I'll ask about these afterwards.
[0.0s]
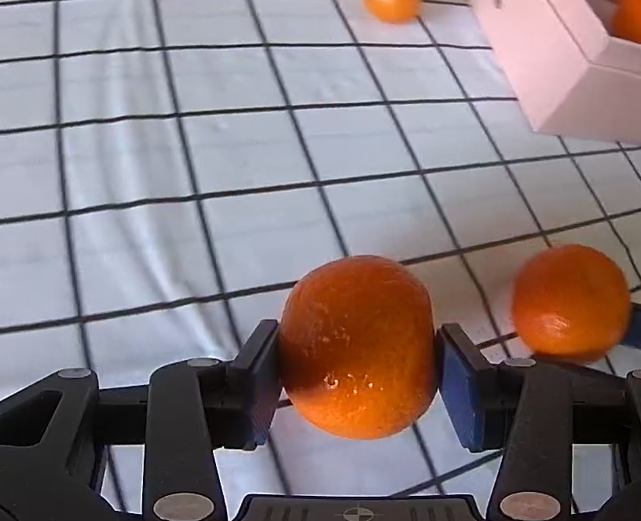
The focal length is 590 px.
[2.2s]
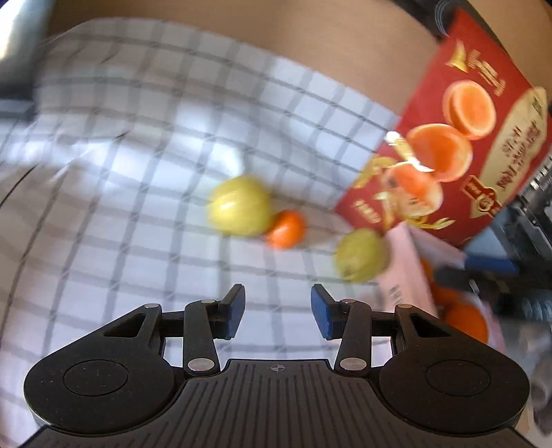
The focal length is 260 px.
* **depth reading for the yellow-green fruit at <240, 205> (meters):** 0.229
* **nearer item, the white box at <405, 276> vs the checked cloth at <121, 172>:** checked cloth
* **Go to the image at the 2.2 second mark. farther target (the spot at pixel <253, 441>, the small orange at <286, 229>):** small orange at <286, 229>
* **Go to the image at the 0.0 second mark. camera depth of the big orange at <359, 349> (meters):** 0.129
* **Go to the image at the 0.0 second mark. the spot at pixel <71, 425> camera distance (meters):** 0.078
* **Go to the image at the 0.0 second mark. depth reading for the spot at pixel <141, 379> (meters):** 0.168
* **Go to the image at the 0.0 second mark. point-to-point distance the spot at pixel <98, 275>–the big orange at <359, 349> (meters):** 0.095
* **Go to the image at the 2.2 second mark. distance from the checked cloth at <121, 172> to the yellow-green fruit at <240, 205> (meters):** 0.128
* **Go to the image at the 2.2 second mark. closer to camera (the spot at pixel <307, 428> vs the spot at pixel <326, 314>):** spot at pixel <307, 428>
